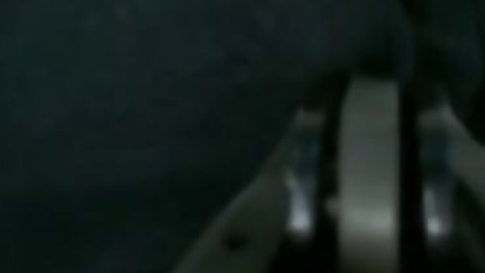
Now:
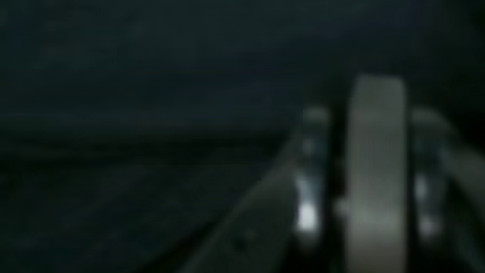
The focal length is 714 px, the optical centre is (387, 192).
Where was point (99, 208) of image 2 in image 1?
out of view
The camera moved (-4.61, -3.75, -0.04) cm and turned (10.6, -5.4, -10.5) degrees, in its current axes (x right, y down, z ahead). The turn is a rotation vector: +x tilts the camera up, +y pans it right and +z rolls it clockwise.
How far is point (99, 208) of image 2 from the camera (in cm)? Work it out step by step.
In image 1: out of view, so can't triangulate
Estimated depth ≈ 18.7 cm
